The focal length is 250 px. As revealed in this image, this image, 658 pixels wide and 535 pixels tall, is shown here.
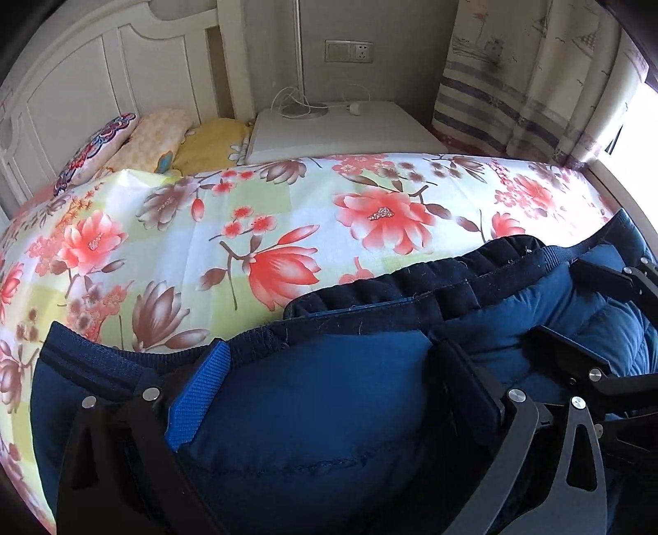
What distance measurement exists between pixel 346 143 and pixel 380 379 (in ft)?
1.942

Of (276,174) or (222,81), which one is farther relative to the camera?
(222,81)

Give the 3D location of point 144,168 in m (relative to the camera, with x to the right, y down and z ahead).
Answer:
(-0.455, -0.253, 0.461)

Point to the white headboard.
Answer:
(82, 78)

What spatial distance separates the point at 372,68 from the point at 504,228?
835 millimetres

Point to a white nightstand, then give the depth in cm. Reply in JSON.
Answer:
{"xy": [341, 132], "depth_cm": 60.2}

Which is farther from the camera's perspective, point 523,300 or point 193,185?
point 193,185

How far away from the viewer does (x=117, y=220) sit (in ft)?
0.631

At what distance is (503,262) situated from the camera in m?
0.141

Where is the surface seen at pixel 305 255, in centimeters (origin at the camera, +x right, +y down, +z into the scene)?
(-1.7, -1.1, 17.2)

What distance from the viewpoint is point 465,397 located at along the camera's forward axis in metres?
0.076

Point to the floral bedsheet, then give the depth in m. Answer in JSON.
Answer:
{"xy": [247, 230], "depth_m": 0.185}

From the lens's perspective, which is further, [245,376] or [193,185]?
[193,185]

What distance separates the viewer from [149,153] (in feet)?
1.577

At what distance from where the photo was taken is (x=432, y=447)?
0.077 metres

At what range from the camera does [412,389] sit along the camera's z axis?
9.2 centimetres

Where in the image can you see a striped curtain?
[534, 82]

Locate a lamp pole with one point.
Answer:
[298, 49]

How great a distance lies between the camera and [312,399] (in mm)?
87

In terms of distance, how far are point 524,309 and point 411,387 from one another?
0.252 ft

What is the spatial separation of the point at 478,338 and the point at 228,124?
842 mm

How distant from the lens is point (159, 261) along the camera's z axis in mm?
168

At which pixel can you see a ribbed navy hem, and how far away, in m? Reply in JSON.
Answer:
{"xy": [411, 284], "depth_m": 0.136}
